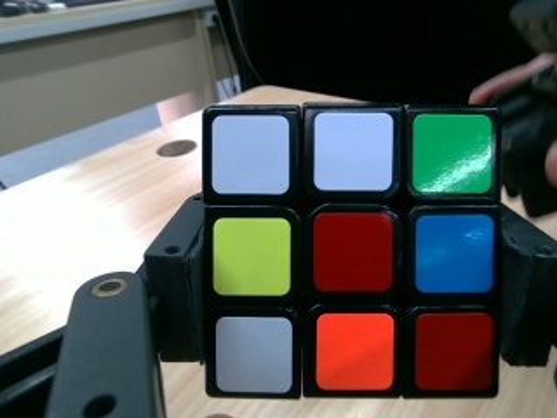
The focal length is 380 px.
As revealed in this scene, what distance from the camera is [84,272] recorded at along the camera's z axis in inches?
11.59

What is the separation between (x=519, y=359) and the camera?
7.2 cm

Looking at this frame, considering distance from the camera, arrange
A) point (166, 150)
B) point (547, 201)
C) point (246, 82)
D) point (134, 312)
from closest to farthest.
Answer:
point (134, 312)
point (547, 201)
point (166, 150)
point (246, 82)

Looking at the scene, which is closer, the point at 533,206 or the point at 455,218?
the point at 455,218

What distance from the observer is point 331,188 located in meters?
0.076

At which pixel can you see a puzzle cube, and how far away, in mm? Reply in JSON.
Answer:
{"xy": [350, 251], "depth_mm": 76}

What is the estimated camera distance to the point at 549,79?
0.571 feet

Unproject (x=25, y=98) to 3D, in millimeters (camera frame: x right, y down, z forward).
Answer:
(-887, -388, 1367)

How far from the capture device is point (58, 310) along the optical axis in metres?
0.264

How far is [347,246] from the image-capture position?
0.076 m

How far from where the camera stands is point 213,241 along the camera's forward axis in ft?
0.260

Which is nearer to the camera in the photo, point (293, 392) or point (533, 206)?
point (293, 392)

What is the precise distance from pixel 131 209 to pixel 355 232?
327 millimetres

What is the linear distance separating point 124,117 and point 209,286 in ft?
5.766

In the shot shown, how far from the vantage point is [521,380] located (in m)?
0.186

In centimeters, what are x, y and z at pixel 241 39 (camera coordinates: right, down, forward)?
(-12.9, -59.4, 132.8)

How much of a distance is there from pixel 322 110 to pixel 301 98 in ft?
1.752

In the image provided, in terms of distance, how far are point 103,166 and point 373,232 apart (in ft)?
1.447
